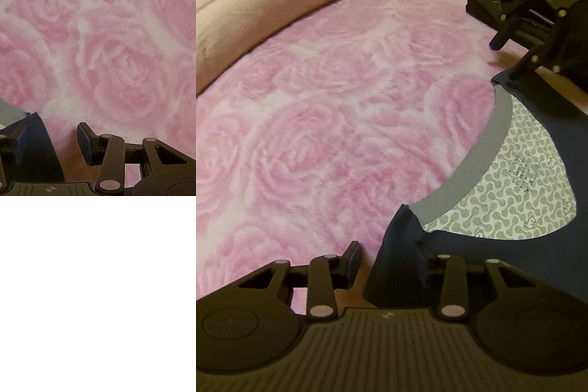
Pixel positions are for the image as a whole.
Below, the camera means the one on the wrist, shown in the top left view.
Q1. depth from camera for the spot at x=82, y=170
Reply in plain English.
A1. In this image, the depth of the spot at x=82, y=170 is roughly 18.5 cm.

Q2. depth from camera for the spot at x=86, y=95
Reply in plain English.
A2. In this image, the depth of the spot at x=86, y=95 is roughly 19.7 cm.

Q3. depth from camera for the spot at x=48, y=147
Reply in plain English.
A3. In this image, the depth of the spot at x=48, y=147 is roughly 16.6 cm.

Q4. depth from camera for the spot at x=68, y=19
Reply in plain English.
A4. In this image, the depth of the spot at x=68, y=19 is roughly 20.1 cm.

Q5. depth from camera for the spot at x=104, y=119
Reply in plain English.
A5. In this image, the depth of the spot at x=104, y=119 is roughly 20.1 cm.

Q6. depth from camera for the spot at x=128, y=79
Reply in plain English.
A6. In this image, the depth of the spot at x=128, y=79 is roughly 21.9 cm.

